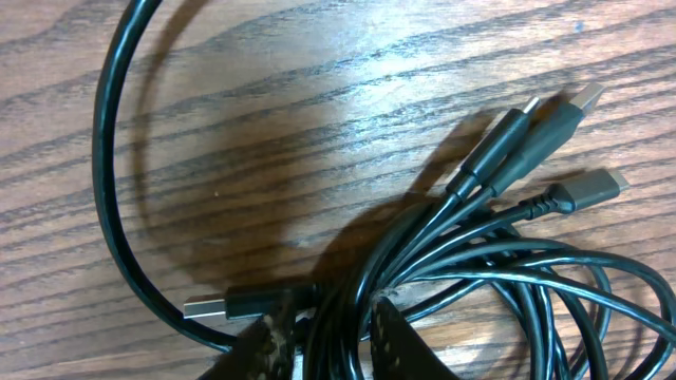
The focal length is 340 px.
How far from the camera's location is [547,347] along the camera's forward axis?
12.2 cm

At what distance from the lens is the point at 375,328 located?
0.083 meters

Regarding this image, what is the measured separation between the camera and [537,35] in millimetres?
114

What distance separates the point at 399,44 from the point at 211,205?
81 mm

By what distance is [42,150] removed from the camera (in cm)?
10.5

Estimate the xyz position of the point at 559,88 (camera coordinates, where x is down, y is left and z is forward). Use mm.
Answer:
(-36, -77, 118)

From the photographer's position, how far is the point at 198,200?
0.113m

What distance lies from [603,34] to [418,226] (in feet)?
0.302

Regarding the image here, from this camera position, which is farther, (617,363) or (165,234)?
(617,363)

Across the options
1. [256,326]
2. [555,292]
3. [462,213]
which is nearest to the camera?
[256,326]

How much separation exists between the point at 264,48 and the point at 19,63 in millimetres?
72

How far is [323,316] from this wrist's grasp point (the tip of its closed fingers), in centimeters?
1.9

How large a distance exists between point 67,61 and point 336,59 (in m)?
0.081

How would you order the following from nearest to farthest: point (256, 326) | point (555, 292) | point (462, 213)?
point (256, 326), point (462, 213), point (555, 292)

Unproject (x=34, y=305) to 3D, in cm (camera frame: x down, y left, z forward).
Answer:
(3.8, 10.2, 11.3)

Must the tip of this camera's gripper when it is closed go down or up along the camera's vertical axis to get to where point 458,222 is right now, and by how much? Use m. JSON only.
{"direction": "up", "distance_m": 0.023}

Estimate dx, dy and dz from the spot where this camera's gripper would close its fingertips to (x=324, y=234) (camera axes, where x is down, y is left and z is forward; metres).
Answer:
(-0.018, 0.004, 0.024)

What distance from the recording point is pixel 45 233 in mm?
110

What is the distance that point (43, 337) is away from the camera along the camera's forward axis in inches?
4.55

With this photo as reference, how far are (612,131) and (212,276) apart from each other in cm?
15.1

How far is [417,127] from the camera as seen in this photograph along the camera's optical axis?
11.6cm

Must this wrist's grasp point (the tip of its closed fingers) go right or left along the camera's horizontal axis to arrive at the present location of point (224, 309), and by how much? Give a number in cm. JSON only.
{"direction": "left", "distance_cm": 3.9}

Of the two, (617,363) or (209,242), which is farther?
(617,363)

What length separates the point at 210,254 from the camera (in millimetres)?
116

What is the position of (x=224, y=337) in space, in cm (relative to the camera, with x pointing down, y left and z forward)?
(5.1, 4.0, 12.0)

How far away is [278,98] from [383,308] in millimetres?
70

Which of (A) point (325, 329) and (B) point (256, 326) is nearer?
(B) point (256, 326)
